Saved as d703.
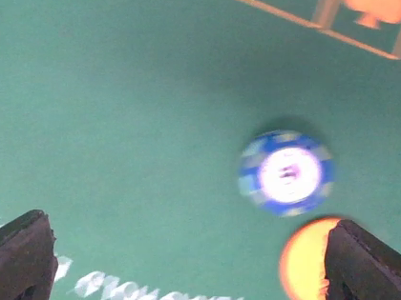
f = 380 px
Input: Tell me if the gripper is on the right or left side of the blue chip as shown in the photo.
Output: left
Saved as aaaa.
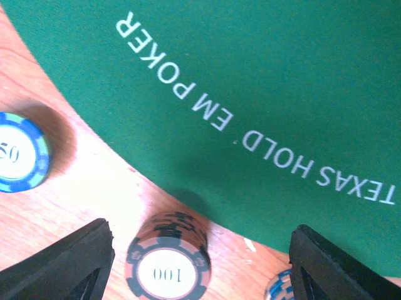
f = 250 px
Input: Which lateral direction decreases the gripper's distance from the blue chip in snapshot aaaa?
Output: left
